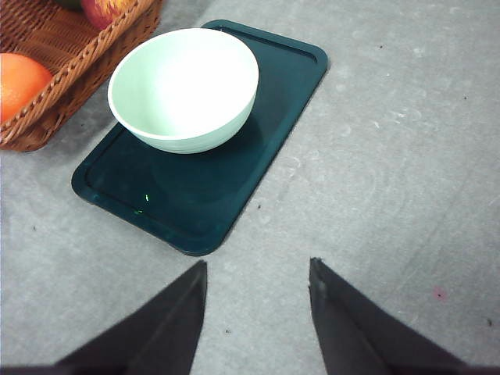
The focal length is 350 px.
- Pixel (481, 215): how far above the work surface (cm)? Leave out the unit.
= 0.0
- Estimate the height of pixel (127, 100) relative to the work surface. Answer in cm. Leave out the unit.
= 4.9
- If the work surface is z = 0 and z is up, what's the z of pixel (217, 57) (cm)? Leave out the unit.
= 4.3
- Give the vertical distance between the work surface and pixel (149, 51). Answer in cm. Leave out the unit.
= 5.7
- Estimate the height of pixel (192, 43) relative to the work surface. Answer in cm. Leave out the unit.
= 5.2
